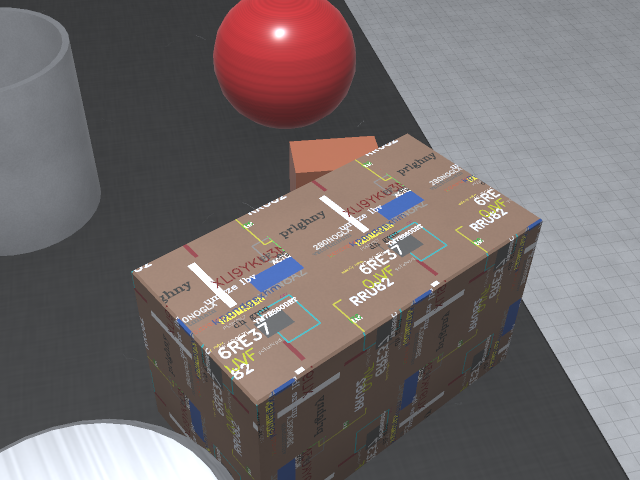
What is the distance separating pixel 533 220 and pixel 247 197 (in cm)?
17.5

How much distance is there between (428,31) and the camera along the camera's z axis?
2.211 metres

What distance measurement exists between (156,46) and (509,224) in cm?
32.9

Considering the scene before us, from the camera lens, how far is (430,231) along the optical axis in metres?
0.283

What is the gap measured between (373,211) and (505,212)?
0.048 m

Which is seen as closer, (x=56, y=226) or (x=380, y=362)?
(x=380, y=362)

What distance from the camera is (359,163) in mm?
311

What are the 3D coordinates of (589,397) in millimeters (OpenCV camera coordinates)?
(436, 255, 1301)

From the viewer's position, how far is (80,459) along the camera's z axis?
0.177m

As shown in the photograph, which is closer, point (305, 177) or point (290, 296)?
point (290, 296)

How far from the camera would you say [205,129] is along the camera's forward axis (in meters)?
0.464

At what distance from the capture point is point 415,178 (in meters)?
0.305

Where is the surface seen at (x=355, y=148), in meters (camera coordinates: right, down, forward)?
(0.018, -0.046, 0.402)

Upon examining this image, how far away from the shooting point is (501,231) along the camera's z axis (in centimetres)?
28.3

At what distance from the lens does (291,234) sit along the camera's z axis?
11.03 inches

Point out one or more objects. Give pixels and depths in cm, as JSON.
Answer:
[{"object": "box", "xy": [335, 313], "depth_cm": 25.3}]

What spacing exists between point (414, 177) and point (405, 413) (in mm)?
89

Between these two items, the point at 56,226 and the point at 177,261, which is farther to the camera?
the point at 56,226
